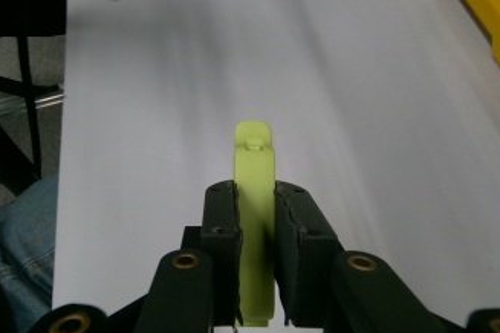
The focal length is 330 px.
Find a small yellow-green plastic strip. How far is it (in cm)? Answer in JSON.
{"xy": [254, 173], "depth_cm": 8.9}
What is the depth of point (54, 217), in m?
0.326
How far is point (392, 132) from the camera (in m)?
0.218
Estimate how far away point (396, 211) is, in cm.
19.6
